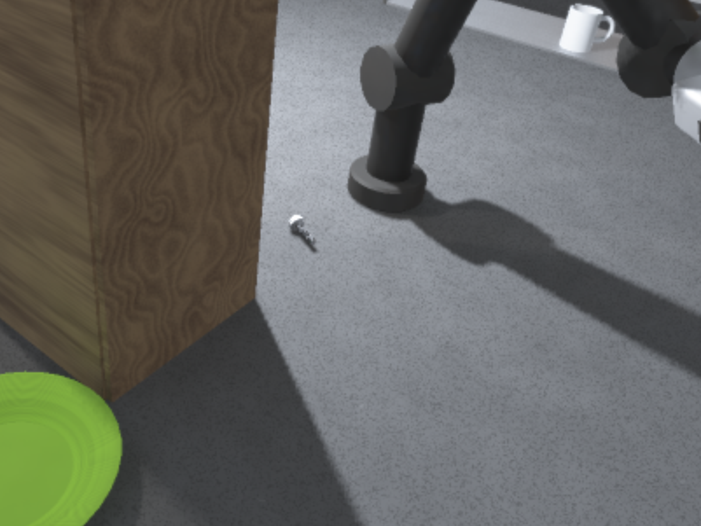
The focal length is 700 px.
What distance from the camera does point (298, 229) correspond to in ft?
2.792

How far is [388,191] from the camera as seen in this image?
90.4cm

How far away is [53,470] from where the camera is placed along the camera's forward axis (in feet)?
1.802

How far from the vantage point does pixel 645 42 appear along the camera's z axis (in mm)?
694

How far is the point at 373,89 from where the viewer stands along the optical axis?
2.801ft

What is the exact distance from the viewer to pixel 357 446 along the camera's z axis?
0.621m

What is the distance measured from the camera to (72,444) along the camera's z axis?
0.569 meters

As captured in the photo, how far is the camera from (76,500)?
526mm
